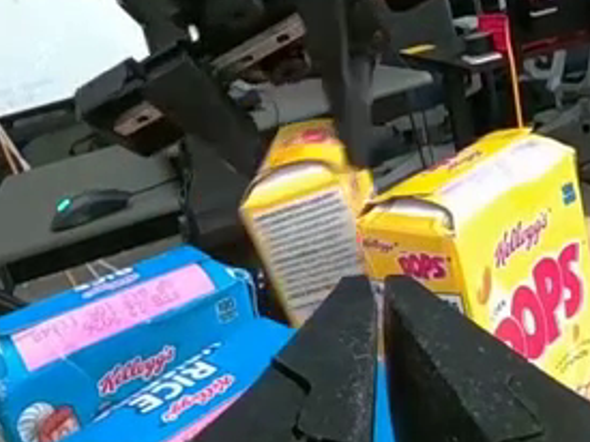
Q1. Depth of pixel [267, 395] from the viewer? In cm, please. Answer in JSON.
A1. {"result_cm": 7}

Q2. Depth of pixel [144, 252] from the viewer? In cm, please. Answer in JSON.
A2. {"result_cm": 109}

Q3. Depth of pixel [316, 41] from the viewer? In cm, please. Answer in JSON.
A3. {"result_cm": 30}

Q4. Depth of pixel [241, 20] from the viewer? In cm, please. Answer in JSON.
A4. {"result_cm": 32}

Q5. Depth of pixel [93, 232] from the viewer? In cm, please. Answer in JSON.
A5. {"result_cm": 109}

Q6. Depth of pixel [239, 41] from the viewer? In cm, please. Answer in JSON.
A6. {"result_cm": 33}

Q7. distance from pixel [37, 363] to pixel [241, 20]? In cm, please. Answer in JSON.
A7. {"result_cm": 19}

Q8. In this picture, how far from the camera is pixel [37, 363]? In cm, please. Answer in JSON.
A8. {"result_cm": 18}

